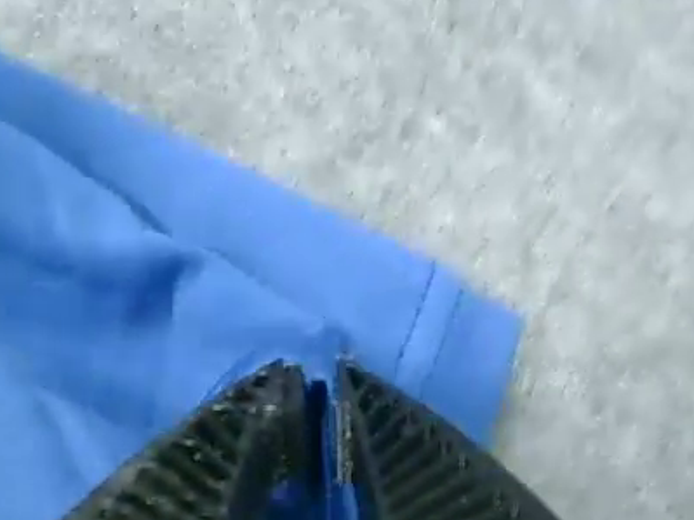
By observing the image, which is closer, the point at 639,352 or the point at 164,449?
the point at 164,449

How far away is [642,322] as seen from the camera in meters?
0.190

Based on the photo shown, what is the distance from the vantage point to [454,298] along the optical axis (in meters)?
0.163

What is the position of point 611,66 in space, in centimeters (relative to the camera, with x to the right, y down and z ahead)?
(6.9, -5.1, 20.8)

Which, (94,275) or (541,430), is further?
(541,430)

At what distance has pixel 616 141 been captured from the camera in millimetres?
203

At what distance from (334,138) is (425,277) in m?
0.047

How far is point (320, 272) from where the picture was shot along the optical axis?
0.526 feet

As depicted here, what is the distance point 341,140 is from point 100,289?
7.1cm

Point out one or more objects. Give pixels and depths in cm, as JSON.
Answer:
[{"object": "blue shirt", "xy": [4, 272], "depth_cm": 14.8}]

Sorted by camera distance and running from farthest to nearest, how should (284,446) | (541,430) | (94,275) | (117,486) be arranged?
(541,430) > (94,275) > (284,446) > (117,486)

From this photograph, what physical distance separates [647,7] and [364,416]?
15.4cm

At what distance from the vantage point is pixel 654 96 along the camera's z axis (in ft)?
0.682

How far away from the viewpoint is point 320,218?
16.5 cm

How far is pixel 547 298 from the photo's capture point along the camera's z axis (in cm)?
18.8

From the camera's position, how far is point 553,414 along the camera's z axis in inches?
7.07

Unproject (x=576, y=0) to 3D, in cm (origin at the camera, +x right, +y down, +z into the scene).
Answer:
(6.1, -6.9, 21.2)
